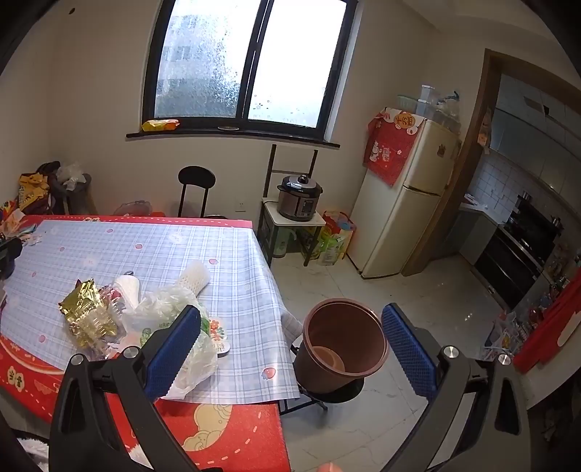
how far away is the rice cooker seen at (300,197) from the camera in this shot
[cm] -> 140.3cm
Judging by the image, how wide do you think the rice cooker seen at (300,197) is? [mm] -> 268mm
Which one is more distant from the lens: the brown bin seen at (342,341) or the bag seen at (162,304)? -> the brown bin
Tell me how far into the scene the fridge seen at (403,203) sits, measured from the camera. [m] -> 1.411m
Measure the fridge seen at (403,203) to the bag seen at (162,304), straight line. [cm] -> 152.4cm
